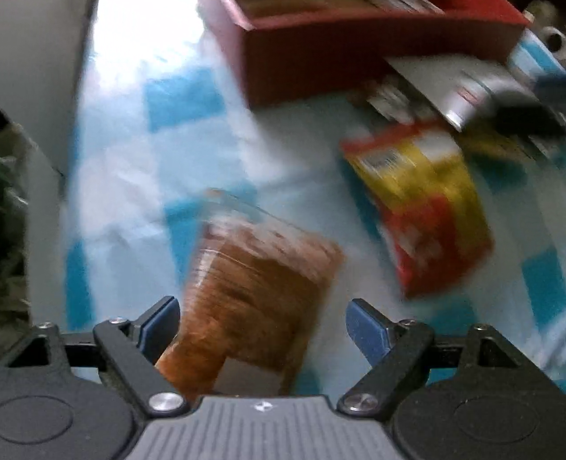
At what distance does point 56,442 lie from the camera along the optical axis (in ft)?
0.127

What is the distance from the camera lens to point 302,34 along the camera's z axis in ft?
0.540

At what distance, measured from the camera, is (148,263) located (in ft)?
0.572

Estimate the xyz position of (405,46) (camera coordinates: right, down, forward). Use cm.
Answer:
(8.9, -12.9, 19.8)

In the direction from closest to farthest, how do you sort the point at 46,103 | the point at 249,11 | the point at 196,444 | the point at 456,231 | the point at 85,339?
the point at 196,444 < the point at 85,339 < the point at 456,231 < the point at 249,11 < the point at 46,103

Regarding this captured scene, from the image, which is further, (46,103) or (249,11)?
(46,103)

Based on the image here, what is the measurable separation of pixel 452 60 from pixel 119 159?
0.248m

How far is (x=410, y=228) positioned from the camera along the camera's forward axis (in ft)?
0.542

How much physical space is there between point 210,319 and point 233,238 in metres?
0.036

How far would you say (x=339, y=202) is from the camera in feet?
0.643

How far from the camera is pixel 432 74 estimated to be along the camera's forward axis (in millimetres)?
191

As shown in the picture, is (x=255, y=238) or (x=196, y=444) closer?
(x=196, y=444)

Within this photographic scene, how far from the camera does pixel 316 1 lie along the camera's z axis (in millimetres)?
274

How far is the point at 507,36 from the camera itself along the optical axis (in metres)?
0.215

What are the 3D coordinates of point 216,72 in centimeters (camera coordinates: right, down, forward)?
(-4.9, -12.1, 22.9)

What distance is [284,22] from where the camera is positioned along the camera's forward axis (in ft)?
0.507

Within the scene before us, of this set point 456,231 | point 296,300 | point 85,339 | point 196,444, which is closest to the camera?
point 196,444

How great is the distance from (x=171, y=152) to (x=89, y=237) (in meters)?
0.075

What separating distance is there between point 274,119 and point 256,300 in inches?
5.02

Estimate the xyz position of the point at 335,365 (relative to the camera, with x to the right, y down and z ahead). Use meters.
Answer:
(0.029, 0.072, 0.165)

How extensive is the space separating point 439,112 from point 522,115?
0.087 metres

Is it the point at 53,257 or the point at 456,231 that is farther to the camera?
the point at 53,257

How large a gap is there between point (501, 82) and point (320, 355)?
8.83 inches
